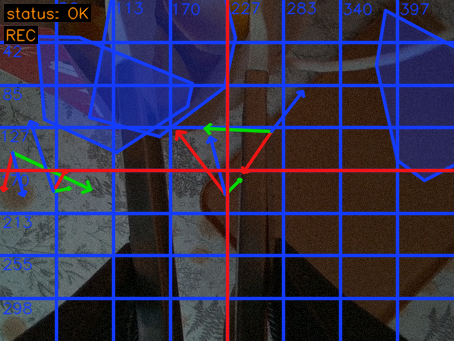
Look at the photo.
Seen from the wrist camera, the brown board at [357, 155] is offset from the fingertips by 7.6 in right.
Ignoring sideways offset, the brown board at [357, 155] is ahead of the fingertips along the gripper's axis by 10.6 in.
